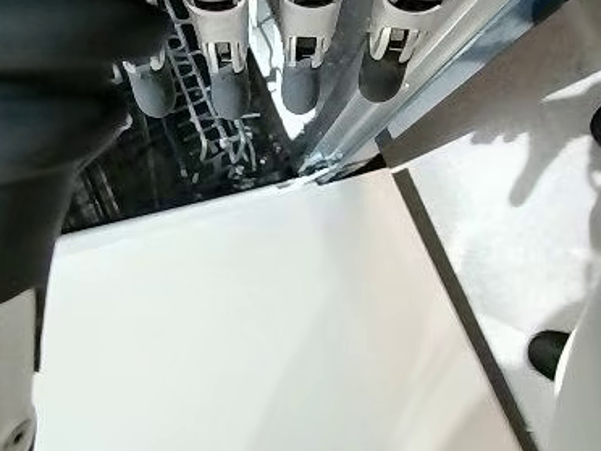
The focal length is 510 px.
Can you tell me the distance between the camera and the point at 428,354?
1.920 ft

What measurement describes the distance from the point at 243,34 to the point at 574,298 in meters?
0.642

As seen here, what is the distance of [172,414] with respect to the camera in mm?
355

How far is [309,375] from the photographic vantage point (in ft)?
1.495

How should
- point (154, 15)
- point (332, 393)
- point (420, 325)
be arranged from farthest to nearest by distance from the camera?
point (420, 325) > point (332, 393) > point (154, 15)

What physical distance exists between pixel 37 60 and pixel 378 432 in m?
0.493

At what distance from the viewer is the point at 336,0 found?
0.467 feet

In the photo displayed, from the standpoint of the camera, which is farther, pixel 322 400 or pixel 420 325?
pixel 420 325

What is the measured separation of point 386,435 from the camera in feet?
1.605

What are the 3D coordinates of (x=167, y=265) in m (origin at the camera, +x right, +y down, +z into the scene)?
(-0.110, 0.033, 0.410)

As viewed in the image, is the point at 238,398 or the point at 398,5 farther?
the point at 238,398

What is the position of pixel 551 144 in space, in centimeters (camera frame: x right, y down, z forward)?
(29.9, -9.6, 67.3)

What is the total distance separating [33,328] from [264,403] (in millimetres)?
368

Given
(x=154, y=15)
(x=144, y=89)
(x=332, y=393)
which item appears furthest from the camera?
(x=332, y=393)

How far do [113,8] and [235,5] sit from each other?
0.094 m

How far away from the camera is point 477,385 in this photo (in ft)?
2.033

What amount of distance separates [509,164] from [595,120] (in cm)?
10.3

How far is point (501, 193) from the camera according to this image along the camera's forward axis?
0.714 meters

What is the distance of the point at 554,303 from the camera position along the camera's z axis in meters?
0.688

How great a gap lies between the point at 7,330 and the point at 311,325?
434 millimetres

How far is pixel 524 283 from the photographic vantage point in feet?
2.320

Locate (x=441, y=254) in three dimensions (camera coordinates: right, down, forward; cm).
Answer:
(19.8, 4.2, 76.1)

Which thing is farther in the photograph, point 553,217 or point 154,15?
point 553,217
